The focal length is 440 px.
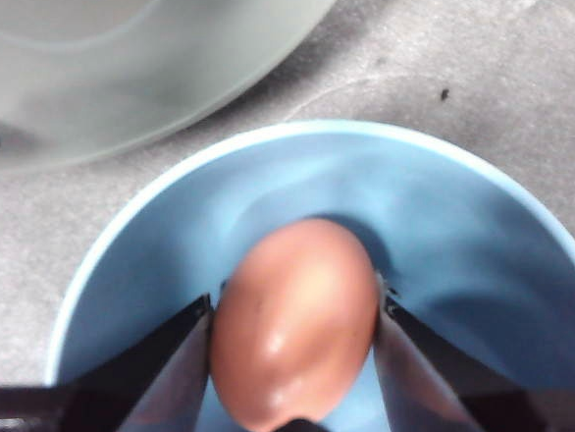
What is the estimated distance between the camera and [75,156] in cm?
13.1

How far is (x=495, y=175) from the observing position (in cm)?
9.3

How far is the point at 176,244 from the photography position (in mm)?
114

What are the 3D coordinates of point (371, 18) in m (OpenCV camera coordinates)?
(0.029, -0.067, 0.152)

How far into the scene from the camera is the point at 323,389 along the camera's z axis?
10.4cm

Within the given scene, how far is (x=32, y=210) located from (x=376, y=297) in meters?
0.119

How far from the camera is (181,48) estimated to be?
0.132 m

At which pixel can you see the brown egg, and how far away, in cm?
[293, 325], 10.4 cm

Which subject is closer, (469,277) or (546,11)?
(469,277)

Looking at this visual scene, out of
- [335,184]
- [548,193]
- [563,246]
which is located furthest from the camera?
[548,193]

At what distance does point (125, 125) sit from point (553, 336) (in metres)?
0.123

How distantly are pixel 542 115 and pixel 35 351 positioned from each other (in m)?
0.186

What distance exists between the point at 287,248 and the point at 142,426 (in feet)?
0.171

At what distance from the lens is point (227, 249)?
12.9 centimetres

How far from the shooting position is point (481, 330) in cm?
12.0

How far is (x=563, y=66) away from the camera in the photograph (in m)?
0.147

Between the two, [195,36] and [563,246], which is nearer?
[563,246]

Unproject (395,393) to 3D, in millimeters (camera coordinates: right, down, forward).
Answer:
(26, 43, 108)
